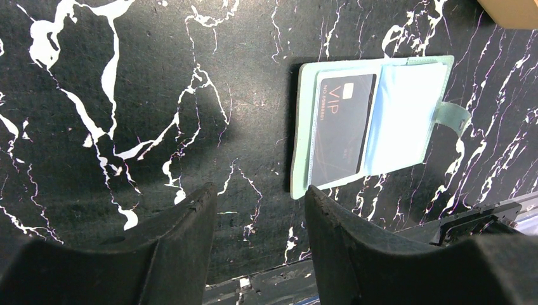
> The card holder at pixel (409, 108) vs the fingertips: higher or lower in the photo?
The card holder at pixel (409, 108) is higher in the photo.
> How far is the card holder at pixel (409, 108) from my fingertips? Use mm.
Distance is 159 mm.
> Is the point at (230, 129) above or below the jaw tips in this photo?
In the photo, the point at (230, 129) is above the jaw tips.
